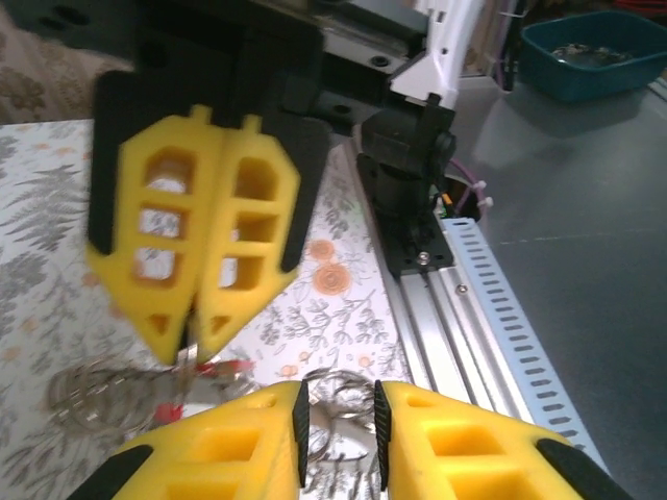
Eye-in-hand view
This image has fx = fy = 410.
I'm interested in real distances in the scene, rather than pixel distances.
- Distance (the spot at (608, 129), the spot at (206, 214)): 0.696 m
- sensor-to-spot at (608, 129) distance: 0.606 m
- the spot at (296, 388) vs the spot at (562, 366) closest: the spot at (296, 388)
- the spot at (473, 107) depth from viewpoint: 0.641 m
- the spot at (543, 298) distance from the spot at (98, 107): 0.427 m
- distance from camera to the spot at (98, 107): 0.081 m
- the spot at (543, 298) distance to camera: 0.412 m
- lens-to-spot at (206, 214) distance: 0.096 m
